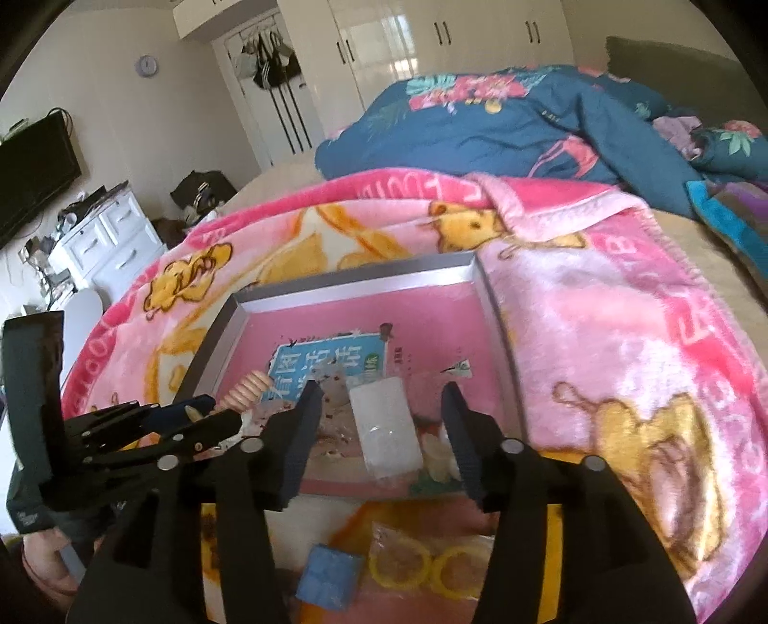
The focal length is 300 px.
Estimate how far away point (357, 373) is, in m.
0.256
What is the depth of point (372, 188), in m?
0.462
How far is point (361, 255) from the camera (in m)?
0.399
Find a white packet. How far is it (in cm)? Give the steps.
Location: (389, 422)
Endpoints: (356, 431), (412, 417)
Size in pixels = sqrt((412 - 356)^2 + (431 - 417)^2) = 58 px
True size: about 4.0 cm
Depth = focal length * true size / size in pixels = 300 * 4.0 / 58 = 20.7 cm
